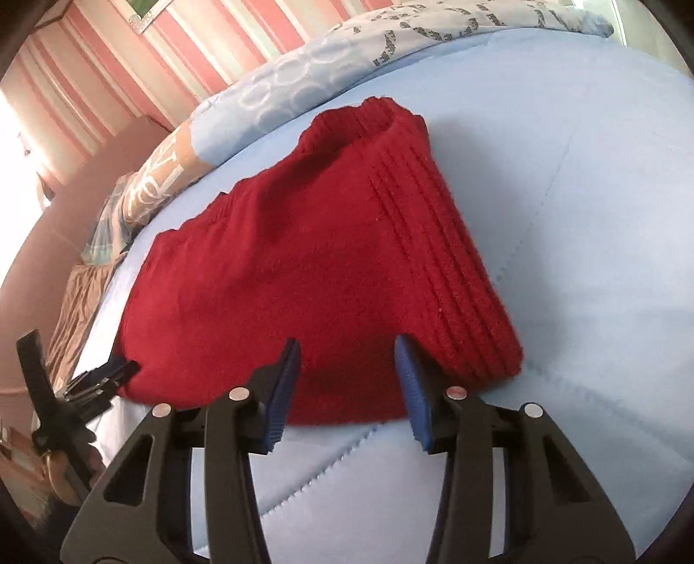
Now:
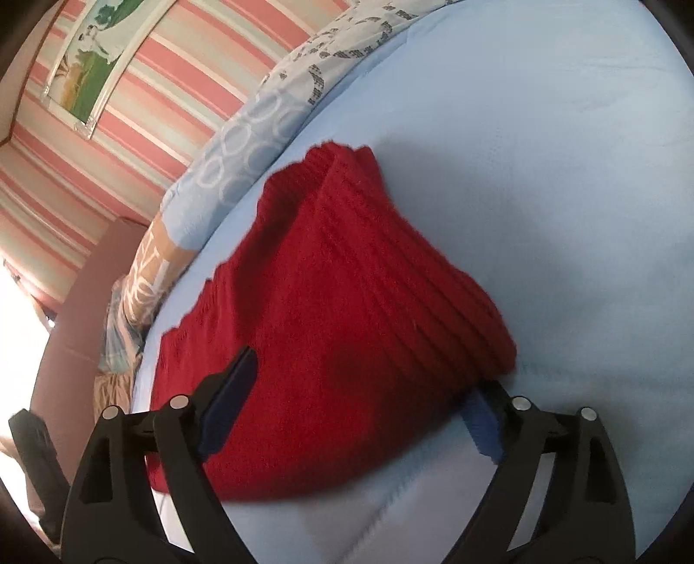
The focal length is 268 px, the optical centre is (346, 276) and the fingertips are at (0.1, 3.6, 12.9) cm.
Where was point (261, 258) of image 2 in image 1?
[292, 185]
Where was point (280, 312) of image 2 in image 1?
[301, 243]
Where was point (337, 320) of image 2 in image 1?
[363, 275]
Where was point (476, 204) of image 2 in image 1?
[508, 208]
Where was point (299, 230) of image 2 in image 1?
[339, 172]
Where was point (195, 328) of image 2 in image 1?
[197, 235]
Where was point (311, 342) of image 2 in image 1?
[330, 285]
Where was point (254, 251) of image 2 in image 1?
[287, 177]
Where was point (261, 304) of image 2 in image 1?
[282, 229]
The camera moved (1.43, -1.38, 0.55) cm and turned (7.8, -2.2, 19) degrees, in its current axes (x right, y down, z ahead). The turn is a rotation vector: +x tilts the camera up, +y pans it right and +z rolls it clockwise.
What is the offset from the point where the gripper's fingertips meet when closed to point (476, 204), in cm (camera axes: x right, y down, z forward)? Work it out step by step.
Match in image 1: (508, 208)
Lens distortion: too large to triangulate
Depth ≈ 13.2 cm
Right of the camera ≈ 7.1 cm
Down from the camera ≈ -4.0 cm
From the fingertips = (right, down, depth) − fingertips = (7.1, -4.0, 13.2) − (0.1, 3.6, 12.9) = (7.0, -7.6, 0.3) cm
Between the fingers? no
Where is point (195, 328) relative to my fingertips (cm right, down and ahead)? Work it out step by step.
Match in image 1: (197, 235)
Lens distortion: too large to triangulate
Depth ≈ 26.5 cm
Right of the camera ≈ -17.2 cm
Down from the camera ≈ 5.9 cm
From the fingertips = (right, down, depth) − fingertips = (-17.2, 5.9, 26.5) − (0.1, 3.6, 12.9) = (-17.3, 2.3, 13.6) cm
Between the fingers? no
